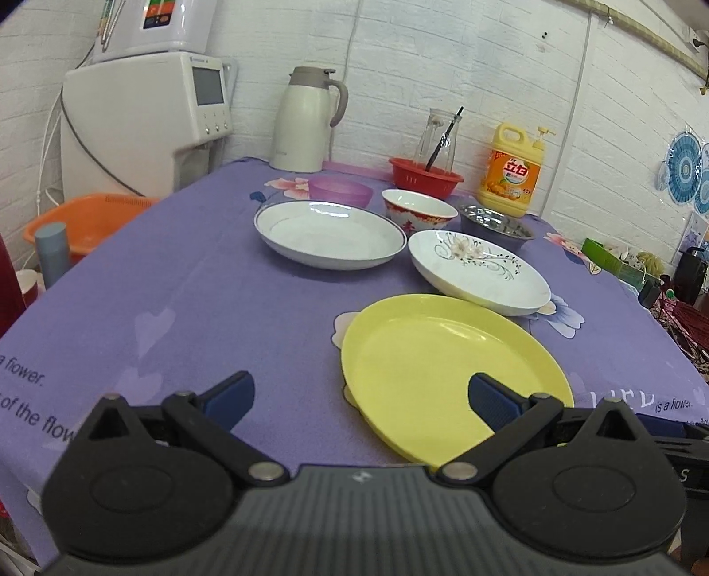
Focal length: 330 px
the white brick wall seen at [443, 66] or the yellow plate seen at [443, 367] nearer to camera
=> the yellow plate
closer to camera: the white appliance seen at [146, 119] or the yellow detergent bottle seen at [514, 170]?
=> the white appliance
how much further is the white plate seen at [330, 234] than point [380, 404] from the cam
Roughly is fine.
=> 204 millimeters
Estimate how far from the lens the cream jug seen at [306, 119] is. Roughly is fine.
=> 662 millimeters
Give me the depth of the red-patterned bowl seen at [419, 215]. Roughly is fine.
=> 423 millimeters
I'd like to know which is nearer the camera: the counter seen at [186, 301] or the orange basin seen at [89, 217].
=> the counter
Give me the depth of the red basket seen at [425, 177]. Roughly is fine.
=> 685 millimeters
Which is nearer in depth, point [488, 381] or the floral plate seen at [479, 270]?
=> point [488, 381]
